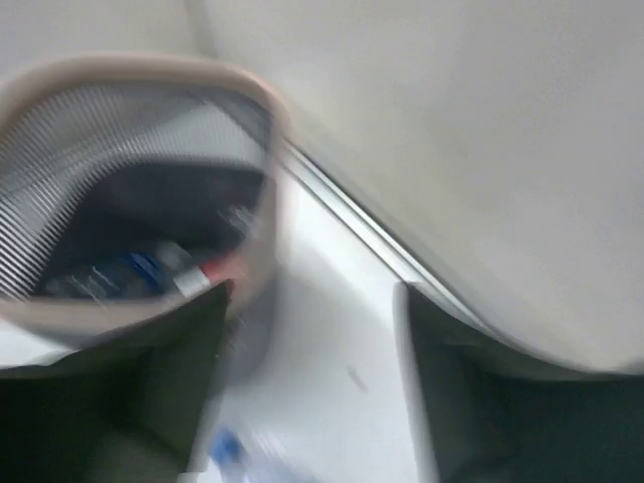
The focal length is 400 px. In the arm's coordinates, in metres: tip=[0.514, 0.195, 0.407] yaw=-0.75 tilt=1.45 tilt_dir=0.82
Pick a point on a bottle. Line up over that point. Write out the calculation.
Bottle: pixel (142, 274)
Spot straight below the gripper: (311, 430)
Error right in the picture ≈ -0.214 m
Error up in the picture ≈ 0.160 m
Picture right, in the arm's axes = (cos(yaw), sin(yaw)) = (cos(-0.75), sin(-0.75)) = (0.732, -0.682)
Picture up, in the arm's axes = (-sin(yaw), cos(yaw)) = (0.682, 0.732)
Move = error right × picture right + error up × picture up = -0.214 × (0.732, -0.682) + 0.160 × (0.682, 0.732) = (-0.048, 0.263) m
Target = tip + move = (0.514, 0.195) + (-0.048, 0.263) = (0.466, 0.458) m
Distance to move = √((-0.048)² + 0.263²) = 0.267 m
Lined up to begin with (within 0.02 m)? 0.267 ≥ 0.02, so no
